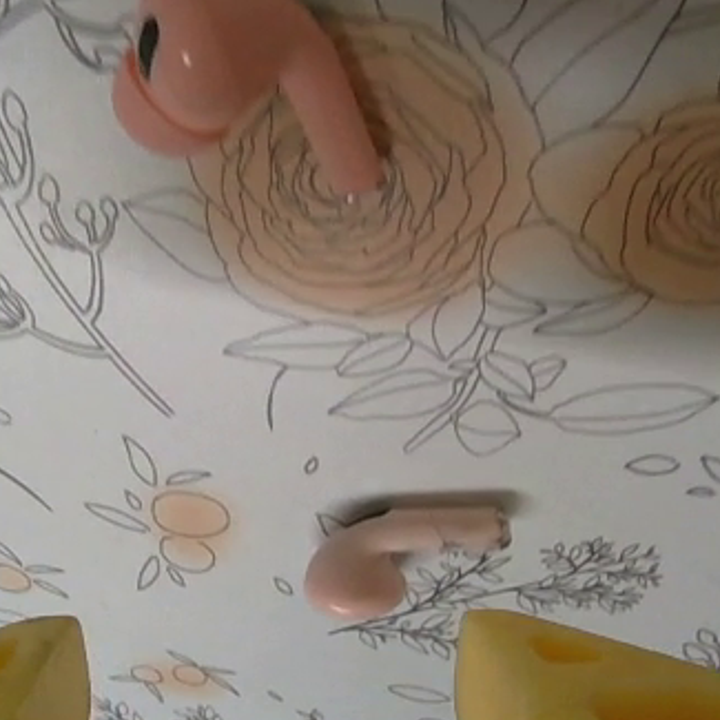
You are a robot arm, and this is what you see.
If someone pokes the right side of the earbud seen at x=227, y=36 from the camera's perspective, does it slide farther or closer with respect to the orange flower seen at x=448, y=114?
farther

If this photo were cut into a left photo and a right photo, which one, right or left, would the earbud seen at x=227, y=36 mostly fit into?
left

